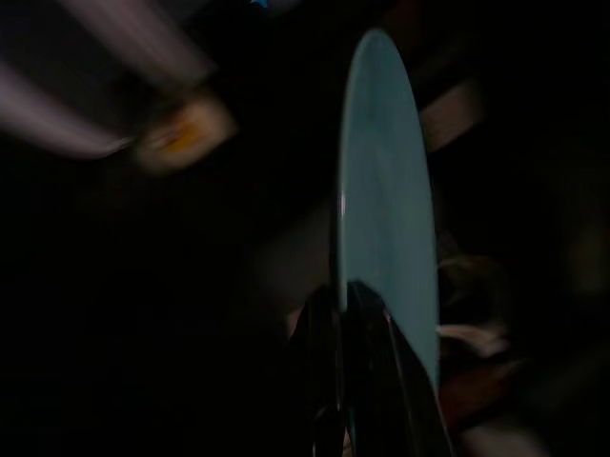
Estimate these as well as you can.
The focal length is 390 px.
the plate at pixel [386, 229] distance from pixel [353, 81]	9.9 centimeters
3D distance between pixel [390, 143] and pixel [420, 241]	6.7 centimeters
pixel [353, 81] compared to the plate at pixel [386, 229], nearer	pixel [353, 81]
